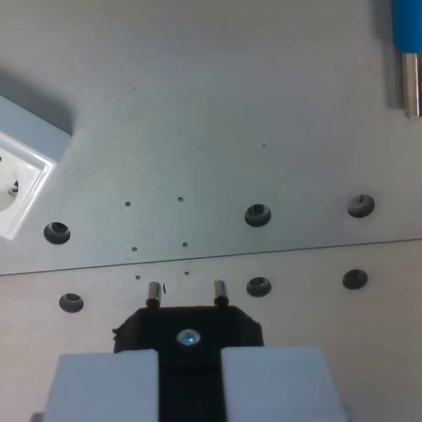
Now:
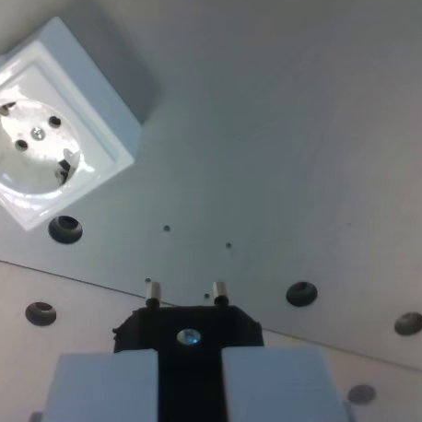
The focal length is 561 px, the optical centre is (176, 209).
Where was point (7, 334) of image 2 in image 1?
[55, 327]
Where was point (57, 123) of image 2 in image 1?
out of view
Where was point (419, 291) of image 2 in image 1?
[352, 177]
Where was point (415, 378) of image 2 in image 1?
[393, 251]
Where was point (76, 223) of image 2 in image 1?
[64, 226]
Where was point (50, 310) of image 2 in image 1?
[77, 298]
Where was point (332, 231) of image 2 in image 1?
[253, 157]
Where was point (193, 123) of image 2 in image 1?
[105, 119]
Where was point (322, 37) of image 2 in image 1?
[164, 17]
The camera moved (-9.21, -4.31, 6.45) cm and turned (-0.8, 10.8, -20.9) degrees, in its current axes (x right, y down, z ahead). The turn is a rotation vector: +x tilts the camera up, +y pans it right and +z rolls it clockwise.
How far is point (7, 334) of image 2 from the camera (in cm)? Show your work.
Match in image 1: (55, 327)
Lens distortion: small
Corrected for the turn = (55, 327) rotated by (0.8, -10.8, 20.9) degrees = (-95, 253)
Disparity in x = -95 - 7 = -102 px
Pixels from centre = -95 - 176 = -271 px
Depth = (focal length * move right - pixels from centre * move ahead) / disparity = (561 * (-9.21) - (-271) * 6.45) / (-102) = (-5166.81 - (-1747.95)) / (-102) = -3418.86 / (-102) = 33.5 cm
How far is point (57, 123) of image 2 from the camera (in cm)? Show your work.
Match in image 1: out of view, so can't triangulate
Depth ~ 24.1 cm
